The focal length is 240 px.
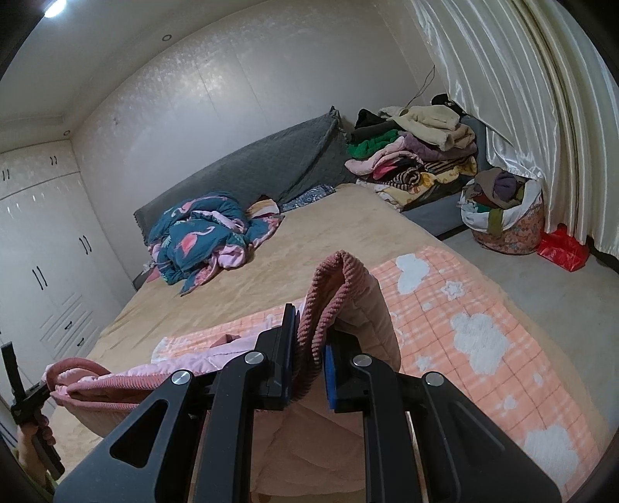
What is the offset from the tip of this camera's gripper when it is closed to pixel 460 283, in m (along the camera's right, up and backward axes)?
(0.350, -0.030, -0.335)

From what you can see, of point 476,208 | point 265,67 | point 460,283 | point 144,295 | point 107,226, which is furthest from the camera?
point 107,226

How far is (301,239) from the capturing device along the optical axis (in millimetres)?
1135

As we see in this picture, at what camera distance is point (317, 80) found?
172.7 centimetres

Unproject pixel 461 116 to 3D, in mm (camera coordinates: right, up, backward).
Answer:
(1091, 982, -1217)

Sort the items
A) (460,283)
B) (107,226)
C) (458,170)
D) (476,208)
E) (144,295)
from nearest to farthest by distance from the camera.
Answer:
1. (460,283)
2. (476,208)
3. (458,170)
4. (144,295)
5. (107,226)

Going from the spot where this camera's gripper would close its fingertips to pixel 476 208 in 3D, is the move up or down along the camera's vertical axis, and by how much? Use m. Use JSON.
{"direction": "up", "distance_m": 0.296}

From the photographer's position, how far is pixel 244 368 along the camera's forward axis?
0.067 metres

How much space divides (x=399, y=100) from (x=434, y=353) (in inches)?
87.51

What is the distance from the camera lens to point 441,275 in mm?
516

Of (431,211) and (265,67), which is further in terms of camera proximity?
(265,67)

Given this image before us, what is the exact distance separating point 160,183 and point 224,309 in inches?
76.58

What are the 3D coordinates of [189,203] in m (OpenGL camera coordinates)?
(-0.805, 0.348, -1.447)

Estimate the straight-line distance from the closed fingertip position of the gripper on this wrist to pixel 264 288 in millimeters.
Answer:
737

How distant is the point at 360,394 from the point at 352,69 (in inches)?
94.81

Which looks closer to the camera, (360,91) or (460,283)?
(460,283)

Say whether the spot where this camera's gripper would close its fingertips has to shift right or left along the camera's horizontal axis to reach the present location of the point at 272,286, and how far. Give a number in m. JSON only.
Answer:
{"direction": "left", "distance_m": 0.128}

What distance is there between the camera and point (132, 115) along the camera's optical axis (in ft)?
5.522

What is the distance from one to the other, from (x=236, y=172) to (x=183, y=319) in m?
1.399

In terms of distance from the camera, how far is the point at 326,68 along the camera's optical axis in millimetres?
1676

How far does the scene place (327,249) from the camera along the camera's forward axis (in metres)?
0.924

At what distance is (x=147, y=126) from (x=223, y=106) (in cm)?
88.2

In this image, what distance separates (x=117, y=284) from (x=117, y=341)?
1.807m

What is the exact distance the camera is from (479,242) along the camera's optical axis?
119.3 centimetres

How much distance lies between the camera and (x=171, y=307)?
103.1cm

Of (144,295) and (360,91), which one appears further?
(360,91)

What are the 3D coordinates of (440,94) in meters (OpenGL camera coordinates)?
(1.030, 1.239, -1.319)
